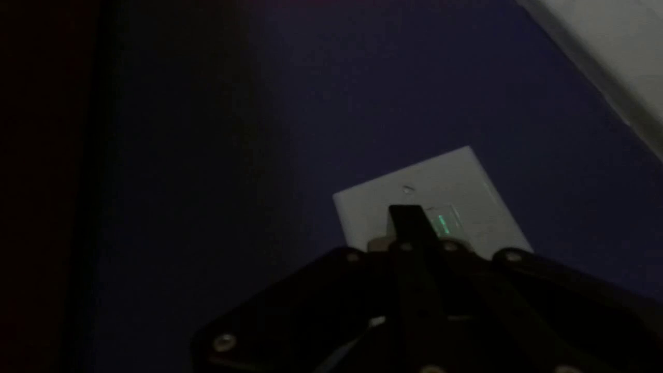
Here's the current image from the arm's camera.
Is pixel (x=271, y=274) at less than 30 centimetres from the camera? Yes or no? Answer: yes
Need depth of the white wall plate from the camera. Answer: ~20 centimetres
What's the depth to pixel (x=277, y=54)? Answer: ~28 centimetres
